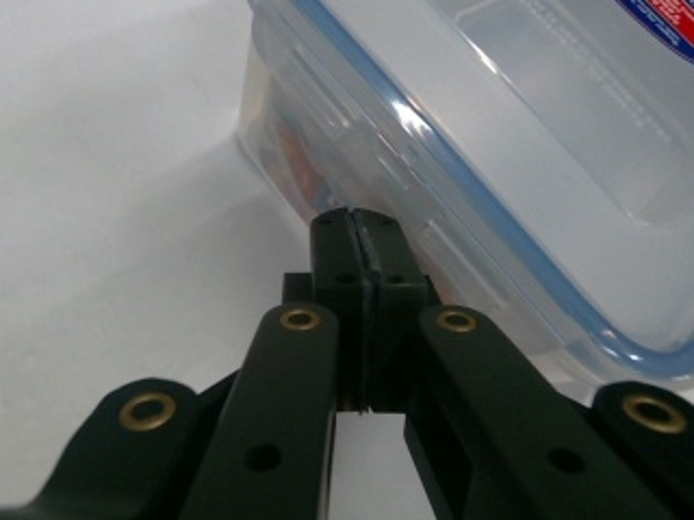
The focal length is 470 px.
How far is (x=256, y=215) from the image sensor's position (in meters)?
0.145

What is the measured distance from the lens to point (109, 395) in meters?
0.061

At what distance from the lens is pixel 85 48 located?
0.147 m

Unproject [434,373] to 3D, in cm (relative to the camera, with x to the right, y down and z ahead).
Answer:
(1.3, 1.7, 7.2)

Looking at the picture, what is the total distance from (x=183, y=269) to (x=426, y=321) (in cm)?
7.9

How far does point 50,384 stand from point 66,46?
107 mm

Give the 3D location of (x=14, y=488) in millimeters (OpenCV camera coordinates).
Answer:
(-73, 51, 99)

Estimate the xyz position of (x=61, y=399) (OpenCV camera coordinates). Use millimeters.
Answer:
(-68, 34, 108)

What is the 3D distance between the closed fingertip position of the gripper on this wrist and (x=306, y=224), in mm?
41

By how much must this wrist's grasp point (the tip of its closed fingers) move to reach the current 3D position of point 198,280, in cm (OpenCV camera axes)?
(-4.0, 1.0, 2.3)

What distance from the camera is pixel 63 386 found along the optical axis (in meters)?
0.109

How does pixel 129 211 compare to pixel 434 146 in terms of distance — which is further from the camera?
pixel 129 211

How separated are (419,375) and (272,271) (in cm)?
7.0

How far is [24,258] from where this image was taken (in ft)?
0.385

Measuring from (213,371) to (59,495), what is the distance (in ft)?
0.249

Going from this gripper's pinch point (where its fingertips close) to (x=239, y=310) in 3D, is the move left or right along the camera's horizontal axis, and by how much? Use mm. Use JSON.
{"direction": "left", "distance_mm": 28}

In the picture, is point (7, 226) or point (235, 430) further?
point (7, 226)

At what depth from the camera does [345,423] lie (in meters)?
0.128

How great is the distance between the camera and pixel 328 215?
120 mm

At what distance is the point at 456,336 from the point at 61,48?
151 mm

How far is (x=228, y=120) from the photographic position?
0.155 metres

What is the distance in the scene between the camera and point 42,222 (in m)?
0.122

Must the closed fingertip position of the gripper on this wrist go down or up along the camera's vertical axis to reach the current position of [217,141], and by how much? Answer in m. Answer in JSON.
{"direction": "up", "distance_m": 0.034}

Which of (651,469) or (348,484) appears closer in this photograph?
(651,469)

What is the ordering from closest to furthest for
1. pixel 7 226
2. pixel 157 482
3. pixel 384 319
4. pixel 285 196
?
pixel 157 482
pixel 384 319
pixel 7 226
pixel 285 196

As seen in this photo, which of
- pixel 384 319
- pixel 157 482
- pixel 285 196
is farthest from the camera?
pixel 285 196

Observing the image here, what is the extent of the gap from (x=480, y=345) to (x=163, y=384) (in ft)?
0.154
